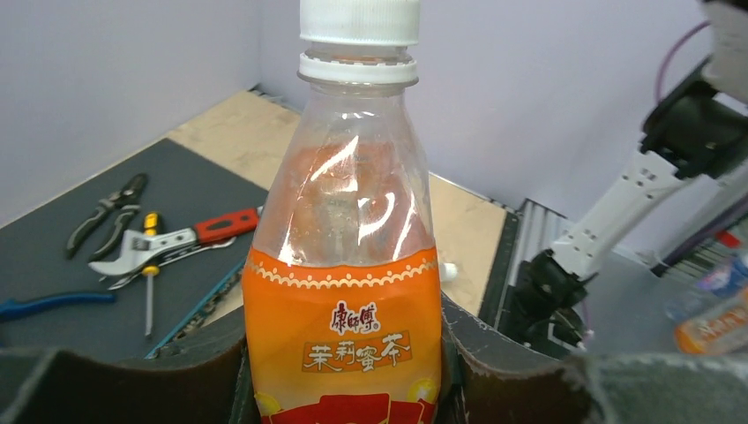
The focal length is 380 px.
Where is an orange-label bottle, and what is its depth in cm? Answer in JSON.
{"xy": [344, 321], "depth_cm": 7.6}
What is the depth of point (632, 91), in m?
0.667
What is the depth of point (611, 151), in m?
0.742
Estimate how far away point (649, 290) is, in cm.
76.9
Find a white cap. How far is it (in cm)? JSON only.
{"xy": [354, 22], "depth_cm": 8.3}
